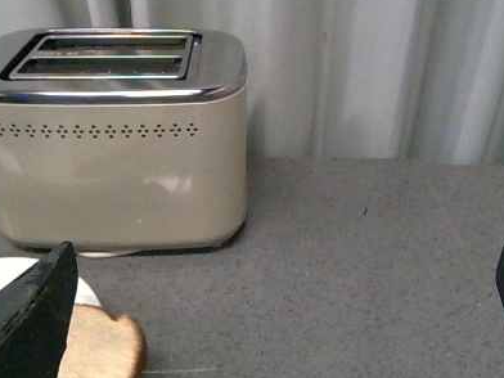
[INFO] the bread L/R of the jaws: Left
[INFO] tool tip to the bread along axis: 0.125 metres
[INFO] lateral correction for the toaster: Left by 0.114 metres
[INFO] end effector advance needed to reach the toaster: 0.293 metres
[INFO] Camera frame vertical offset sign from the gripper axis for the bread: Down
